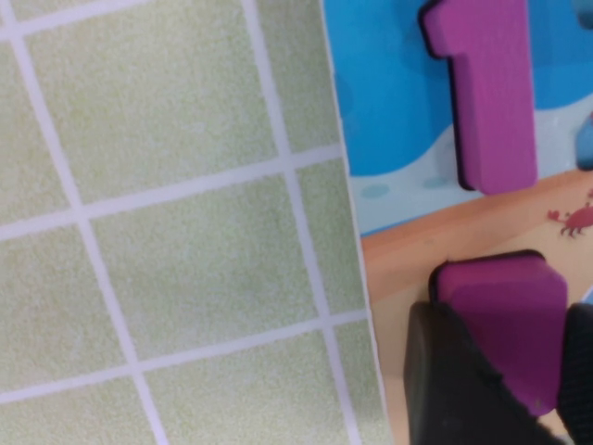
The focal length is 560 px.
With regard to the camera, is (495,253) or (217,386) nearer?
(495,253)

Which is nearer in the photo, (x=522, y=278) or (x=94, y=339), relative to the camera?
(x=522, y=278)

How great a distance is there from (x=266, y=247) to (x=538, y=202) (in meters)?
0.060

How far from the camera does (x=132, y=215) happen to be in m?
0.131

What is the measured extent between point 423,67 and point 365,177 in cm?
2.4

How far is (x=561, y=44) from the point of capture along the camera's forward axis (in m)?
0.106

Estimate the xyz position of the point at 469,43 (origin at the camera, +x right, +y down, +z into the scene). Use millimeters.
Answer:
(30, -32, 99)

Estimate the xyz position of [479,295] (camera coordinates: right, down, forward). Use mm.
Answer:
(36, 13, 111)

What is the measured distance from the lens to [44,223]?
13.1 cm

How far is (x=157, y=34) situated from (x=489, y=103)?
6.9 cm

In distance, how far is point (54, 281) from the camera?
5.32 inches

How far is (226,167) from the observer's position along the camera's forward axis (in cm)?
12.8

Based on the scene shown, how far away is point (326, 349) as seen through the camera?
13.9cm

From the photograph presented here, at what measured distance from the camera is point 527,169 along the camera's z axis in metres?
0.105

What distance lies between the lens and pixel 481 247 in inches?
4.59

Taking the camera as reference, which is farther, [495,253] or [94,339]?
[94,339]

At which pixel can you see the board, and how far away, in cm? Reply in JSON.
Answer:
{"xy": [389, 111], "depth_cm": 10.9}

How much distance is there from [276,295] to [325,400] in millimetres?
31
